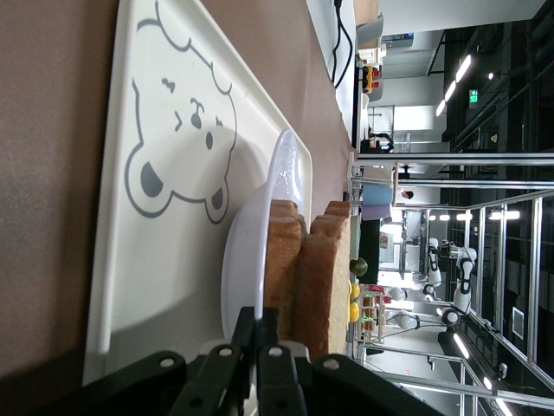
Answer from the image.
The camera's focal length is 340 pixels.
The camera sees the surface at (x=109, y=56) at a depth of 13.3 cm.
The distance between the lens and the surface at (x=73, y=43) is 11.7 cm.
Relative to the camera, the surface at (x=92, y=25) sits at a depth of 12.5 cm.
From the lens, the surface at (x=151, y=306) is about 16.0 cm away.
